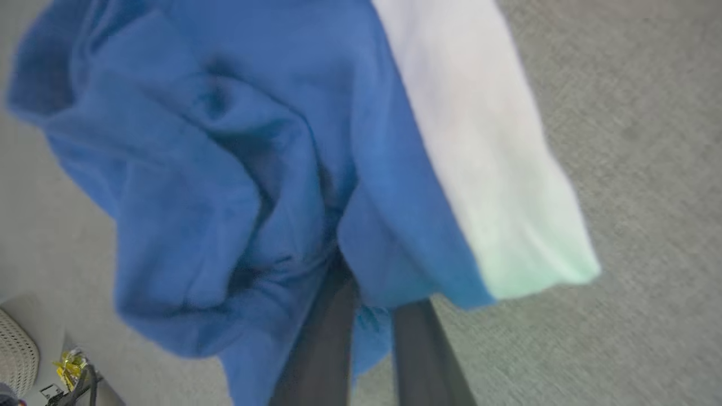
Query: In this photo, does point (656, 241) lie less than 9 in from the point the shot was taken from?
Options: No | Yes
Result: Yes
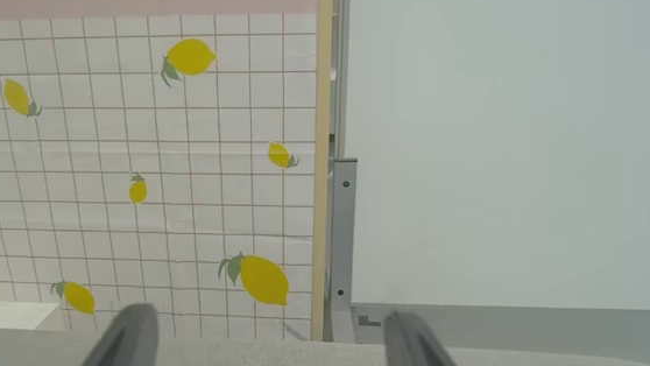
Query: In this photo, does point (446, 153) lie less than 20 in from the point the shot was taken from?
Options: No | Yes
Result: No
